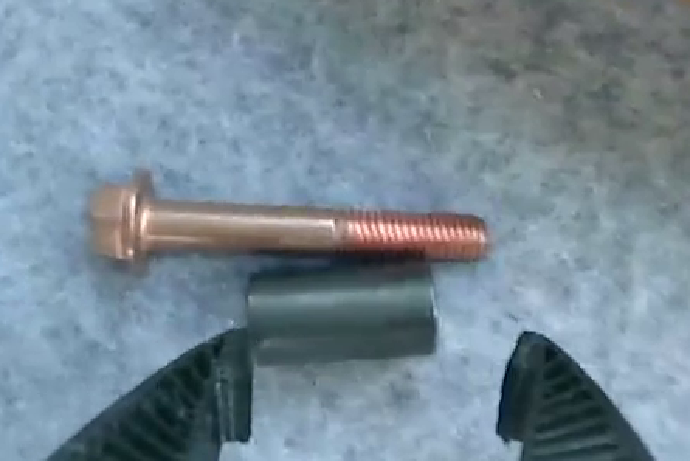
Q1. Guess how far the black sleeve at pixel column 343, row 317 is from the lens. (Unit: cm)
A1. About 13.4cm

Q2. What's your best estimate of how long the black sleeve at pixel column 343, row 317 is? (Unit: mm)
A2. About 37mm

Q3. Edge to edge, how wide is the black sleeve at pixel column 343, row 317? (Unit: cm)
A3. About 1.8cm

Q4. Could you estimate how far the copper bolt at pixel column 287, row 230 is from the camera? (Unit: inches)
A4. About 5.3in

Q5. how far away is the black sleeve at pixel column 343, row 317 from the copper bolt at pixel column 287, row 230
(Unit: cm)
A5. About 2.0cm

